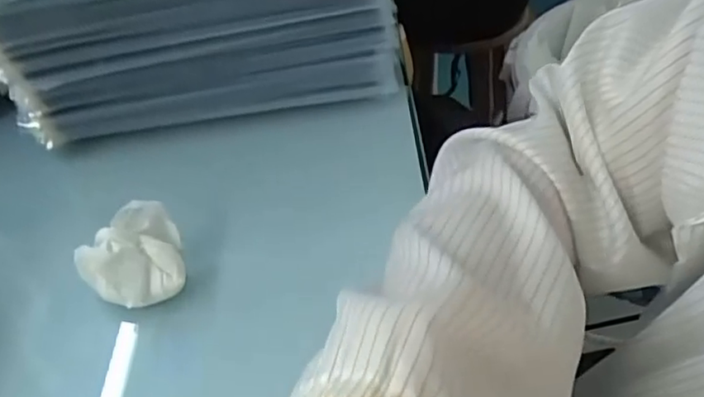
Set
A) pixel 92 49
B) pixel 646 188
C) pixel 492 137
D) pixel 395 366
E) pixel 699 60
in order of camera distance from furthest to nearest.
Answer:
1. pixel 92 49
2. pixel 492 137
3. pixel 646 188
4. pixel 699 60
5. pixel 395 366

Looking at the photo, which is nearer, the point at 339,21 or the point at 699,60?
the point at 699,60

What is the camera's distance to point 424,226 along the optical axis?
282 mm

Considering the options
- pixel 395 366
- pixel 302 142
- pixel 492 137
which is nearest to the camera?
pixel 395 366

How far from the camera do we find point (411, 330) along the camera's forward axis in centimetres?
20.7

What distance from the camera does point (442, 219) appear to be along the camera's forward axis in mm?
291

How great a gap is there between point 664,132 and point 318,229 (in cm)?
34.2

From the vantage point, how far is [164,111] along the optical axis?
467 millimetres

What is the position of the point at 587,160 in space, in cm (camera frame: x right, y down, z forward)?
(12.3, -2.0, 32.3)

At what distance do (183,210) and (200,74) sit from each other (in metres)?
0.143

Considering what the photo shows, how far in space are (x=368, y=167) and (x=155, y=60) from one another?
7.75 inches

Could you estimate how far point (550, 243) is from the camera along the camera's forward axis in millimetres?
279

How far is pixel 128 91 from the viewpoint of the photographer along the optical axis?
451mm

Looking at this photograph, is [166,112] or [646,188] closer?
[646,188]

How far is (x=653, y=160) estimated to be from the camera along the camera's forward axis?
0.298 metres

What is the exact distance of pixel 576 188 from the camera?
0.324 metres

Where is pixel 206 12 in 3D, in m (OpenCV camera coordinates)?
(-0.098, -0.126, 0.419)

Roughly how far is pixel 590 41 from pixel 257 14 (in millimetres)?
221

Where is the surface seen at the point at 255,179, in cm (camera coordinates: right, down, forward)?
(-8.3, -1.7, 53.2)

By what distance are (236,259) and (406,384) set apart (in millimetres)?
407

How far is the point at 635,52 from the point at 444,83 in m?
1.293

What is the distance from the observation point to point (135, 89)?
1.481 feet

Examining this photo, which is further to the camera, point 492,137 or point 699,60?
point 492,137
